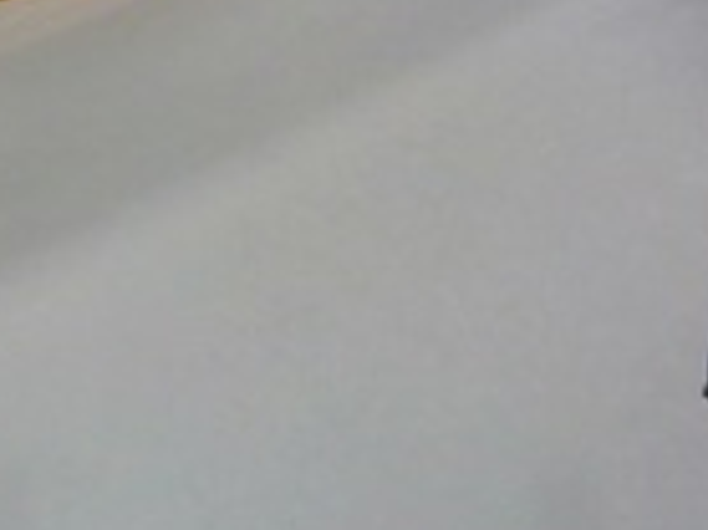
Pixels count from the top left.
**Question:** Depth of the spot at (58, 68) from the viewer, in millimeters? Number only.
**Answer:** 317

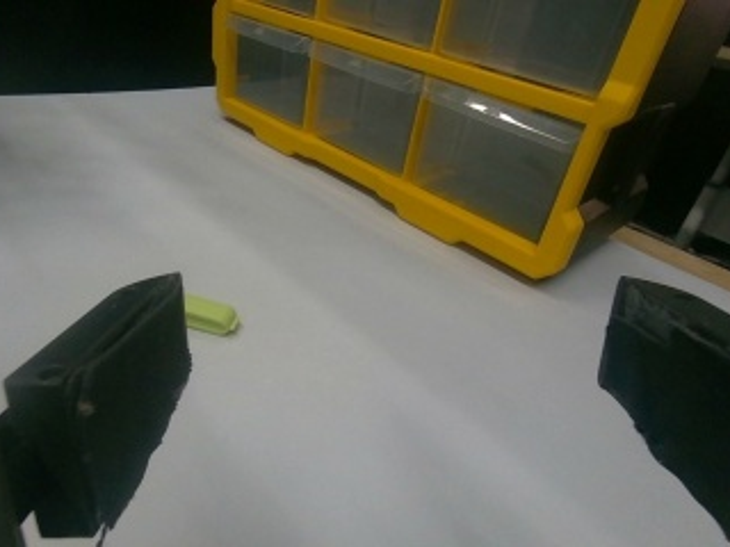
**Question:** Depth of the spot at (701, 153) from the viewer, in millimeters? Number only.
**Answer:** 1478

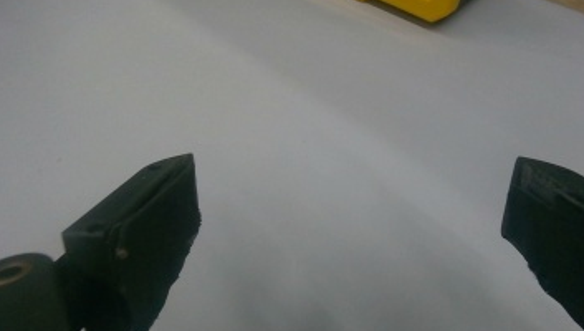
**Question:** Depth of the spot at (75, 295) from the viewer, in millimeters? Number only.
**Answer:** 65

